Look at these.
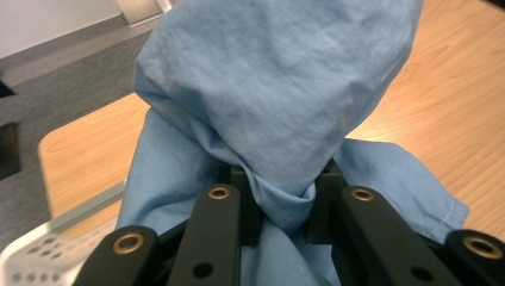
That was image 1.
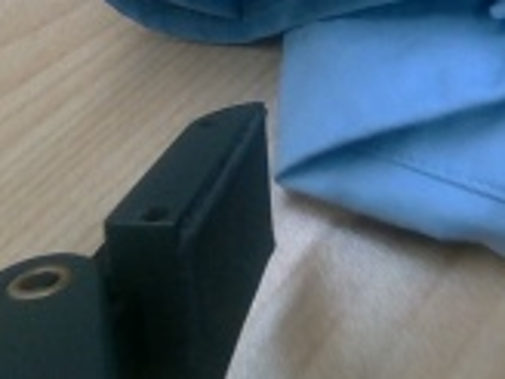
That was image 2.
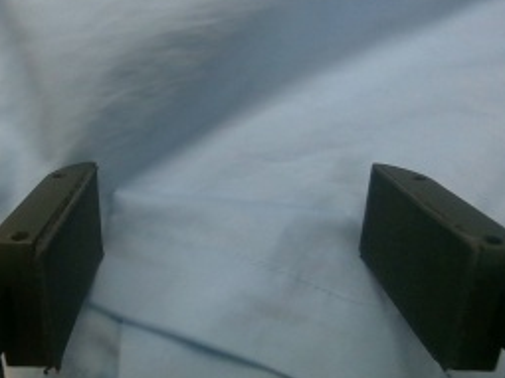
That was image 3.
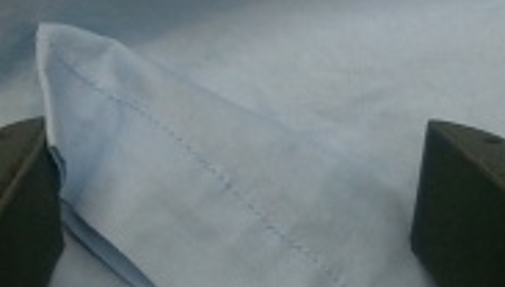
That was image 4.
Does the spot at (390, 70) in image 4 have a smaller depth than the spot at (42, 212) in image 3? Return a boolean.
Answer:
false
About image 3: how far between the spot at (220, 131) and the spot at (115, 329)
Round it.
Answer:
0.05 m
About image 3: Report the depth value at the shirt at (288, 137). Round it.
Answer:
0.10 m
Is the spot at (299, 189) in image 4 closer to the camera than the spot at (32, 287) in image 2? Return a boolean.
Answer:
false
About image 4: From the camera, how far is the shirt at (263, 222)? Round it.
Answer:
0.10 m
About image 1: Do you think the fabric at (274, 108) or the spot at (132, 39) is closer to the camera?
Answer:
the fabric at (274, 108)
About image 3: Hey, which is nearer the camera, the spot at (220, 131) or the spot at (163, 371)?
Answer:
the spot at (163, 371)
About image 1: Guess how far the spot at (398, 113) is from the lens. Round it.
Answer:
0.37 m
